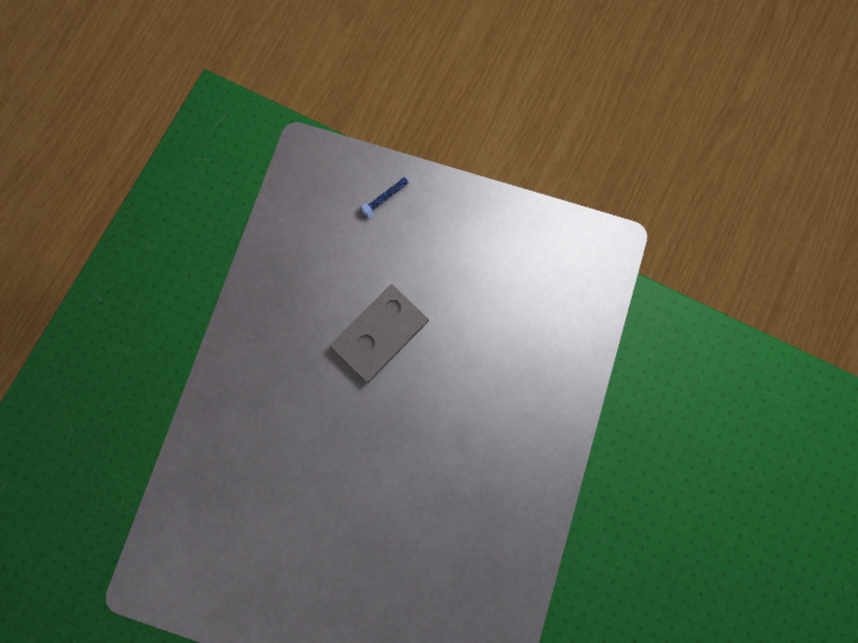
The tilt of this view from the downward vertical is 9°.
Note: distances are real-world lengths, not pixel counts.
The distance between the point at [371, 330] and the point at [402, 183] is 14.0cm.
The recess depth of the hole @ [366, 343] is 0.4cm.
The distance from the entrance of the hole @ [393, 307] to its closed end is 0.4cm.
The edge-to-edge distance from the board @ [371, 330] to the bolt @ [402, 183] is 6.7cm.
